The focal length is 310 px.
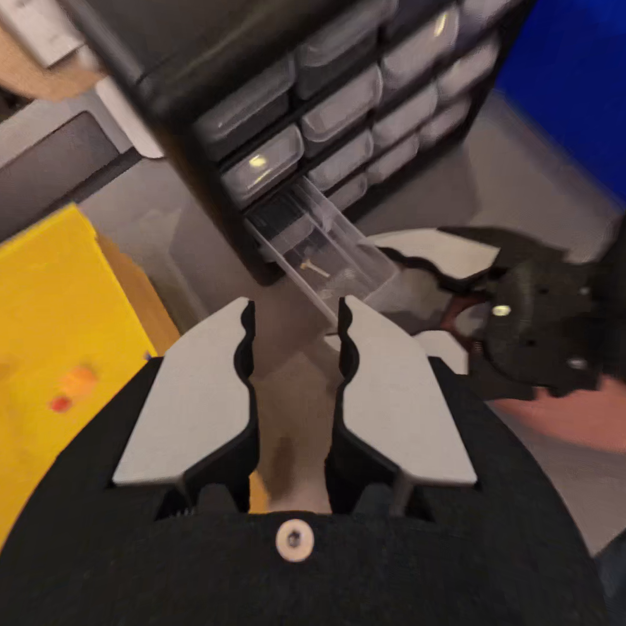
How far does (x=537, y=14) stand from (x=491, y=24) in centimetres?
9.3

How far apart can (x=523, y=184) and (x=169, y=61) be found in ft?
1.13

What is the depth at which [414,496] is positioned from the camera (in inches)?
2.43

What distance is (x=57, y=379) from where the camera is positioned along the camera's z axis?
0.31 metres

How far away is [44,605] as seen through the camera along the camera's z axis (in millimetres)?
42

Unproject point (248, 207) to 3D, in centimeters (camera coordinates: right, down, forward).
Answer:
(-4.6, -7.2, 21.7)

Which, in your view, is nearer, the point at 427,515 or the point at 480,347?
the point at 427,515

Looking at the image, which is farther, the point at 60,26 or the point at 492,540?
the point at 60,26

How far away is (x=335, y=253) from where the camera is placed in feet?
0.87

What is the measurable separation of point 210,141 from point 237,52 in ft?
0.12

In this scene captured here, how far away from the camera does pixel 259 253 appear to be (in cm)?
25.2

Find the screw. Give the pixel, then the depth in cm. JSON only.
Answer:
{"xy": [314, 268], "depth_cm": 26.8}

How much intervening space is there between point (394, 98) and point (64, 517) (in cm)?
27.8

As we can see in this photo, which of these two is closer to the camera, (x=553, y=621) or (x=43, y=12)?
(x=553, y=621)

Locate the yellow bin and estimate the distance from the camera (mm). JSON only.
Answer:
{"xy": [29, 334], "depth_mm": 300}

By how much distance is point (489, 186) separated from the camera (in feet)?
1.10

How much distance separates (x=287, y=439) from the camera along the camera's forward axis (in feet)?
0.93

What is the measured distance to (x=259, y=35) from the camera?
12.3 centimetres

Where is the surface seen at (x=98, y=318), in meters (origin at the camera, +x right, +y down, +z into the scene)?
(-0.229, 0.006, 0.321)
